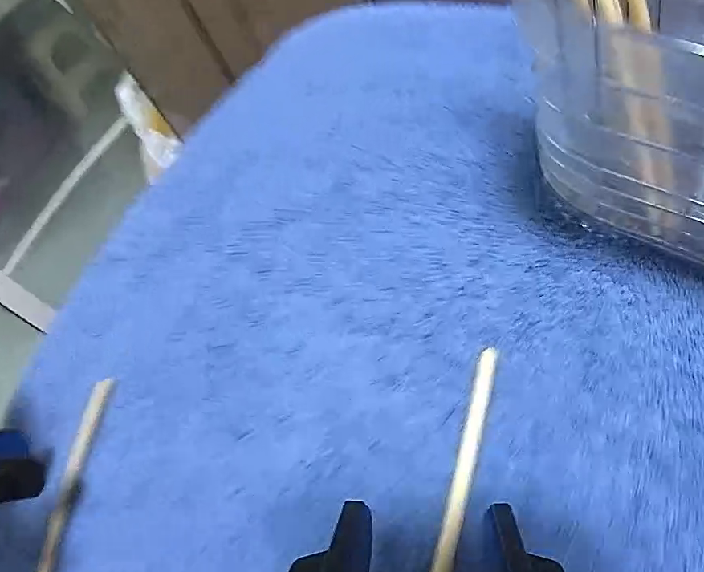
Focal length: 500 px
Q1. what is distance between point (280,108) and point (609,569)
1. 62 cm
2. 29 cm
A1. 2

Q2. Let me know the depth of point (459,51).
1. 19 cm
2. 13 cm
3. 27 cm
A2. 3

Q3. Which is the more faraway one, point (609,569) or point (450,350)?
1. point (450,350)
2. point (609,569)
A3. 1

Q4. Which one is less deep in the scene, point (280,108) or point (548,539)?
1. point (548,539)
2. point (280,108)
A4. 1

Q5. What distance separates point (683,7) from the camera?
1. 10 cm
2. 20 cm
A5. 1

